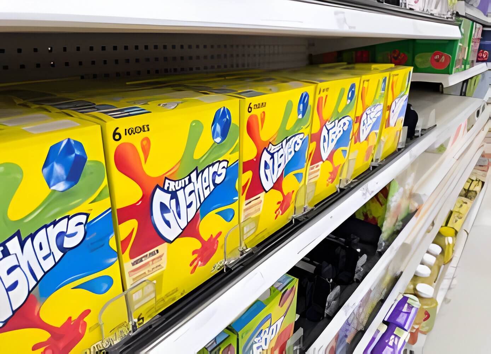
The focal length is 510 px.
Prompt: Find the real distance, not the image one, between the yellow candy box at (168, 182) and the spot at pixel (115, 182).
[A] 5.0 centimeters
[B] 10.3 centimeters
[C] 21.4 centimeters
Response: A

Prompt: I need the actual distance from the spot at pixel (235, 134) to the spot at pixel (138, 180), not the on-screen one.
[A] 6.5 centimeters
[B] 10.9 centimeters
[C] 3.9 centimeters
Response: B

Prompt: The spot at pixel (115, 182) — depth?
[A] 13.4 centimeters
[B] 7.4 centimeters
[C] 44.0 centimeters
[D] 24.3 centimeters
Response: C

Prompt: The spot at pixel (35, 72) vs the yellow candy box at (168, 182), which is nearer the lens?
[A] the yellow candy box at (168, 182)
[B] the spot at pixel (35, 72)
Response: A

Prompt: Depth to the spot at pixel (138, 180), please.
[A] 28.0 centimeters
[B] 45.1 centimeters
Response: B

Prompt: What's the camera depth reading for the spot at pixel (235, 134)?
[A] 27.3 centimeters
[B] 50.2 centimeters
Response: B

